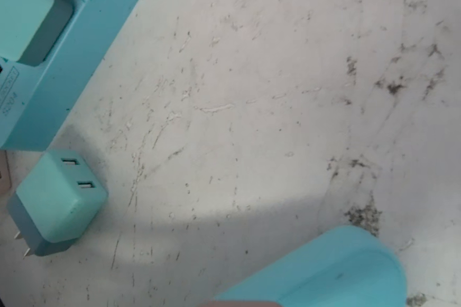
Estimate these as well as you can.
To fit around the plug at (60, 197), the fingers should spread 45 millimeters.
